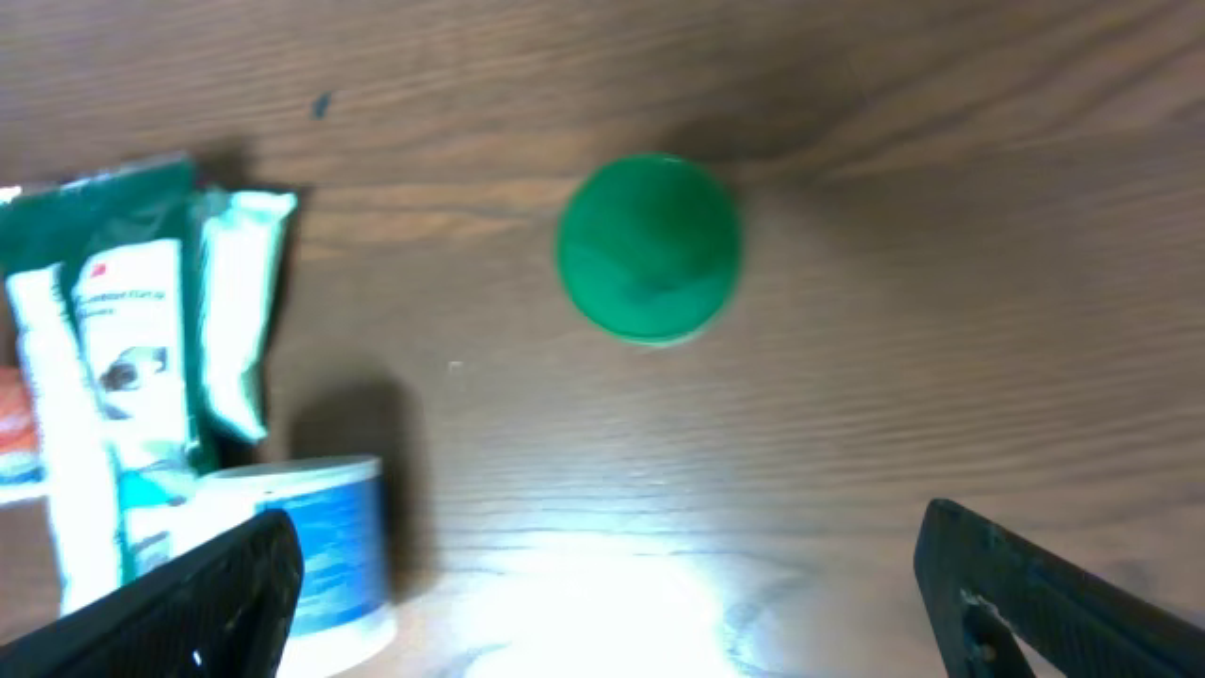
How wide is the green embossed plastic lid located at (650,225), for grasping purposes? Give it in cm. Return JSON.

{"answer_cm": 6.3}

What depth would a depth sensor at the camera report for the white plastic container located at (324,490)? Give it in cm. Return JSON.

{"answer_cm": 25.7}

Distance of the white plastic container located at (324,490) relative to the green embossed plastic lid located at (650,225)? Give it in cm. Return JSON.

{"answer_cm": 17.5}

